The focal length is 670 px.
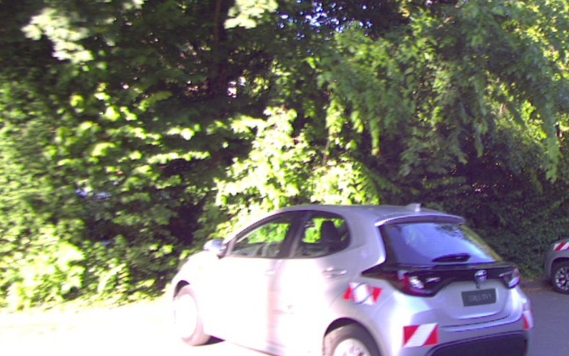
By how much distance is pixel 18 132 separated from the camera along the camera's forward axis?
8.07 meters

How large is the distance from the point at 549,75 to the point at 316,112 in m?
3.35

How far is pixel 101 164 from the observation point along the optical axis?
8.41 metres

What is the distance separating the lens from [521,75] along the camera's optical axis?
8.11m

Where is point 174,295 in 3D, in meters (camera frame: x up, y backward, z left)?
(-1.22, -7.23, 1.16)

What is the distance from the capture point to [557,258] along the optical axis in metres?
12.3

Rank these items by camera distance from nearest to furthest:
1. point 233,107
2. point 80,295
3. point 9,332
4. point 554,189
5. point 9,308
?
1. point 9,332
2. point 9,308
3. point 80,295
4. point 233,107
5. point 554,189

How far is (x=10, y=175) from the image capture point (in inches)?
308

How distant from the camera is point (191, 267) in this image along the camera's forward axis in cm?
700

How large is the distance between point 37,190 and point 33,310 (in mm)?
1328

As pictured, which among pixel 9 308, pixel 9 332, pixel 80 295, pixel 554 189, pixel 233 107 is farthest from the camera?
pixel 554 189

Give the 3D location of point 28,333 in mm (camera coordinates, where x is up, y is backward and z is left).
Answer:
(-1567, -7116, 2667)

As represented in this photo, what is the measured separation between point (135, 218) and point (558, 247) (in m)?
7.82

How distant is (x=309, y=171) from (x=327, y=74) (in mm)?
3550

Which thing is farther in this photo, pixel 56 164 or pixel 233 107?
pixel 233 107

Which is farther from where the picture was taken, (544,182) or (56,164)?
(544,182)

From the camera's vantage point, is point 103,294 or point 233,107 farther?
point 233,107

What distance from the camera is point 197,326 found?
6790 millimetres

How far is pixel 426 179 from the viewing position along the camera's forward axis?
11.5 m

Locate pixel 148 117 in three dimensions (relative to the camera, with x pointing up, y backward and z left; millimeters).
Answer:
(755, -9079, 1779)

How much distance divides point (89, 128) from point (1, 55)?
120 cm

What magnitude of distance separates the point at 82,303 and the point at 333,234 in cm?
384

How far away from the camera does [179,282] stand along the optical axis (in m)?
7.20
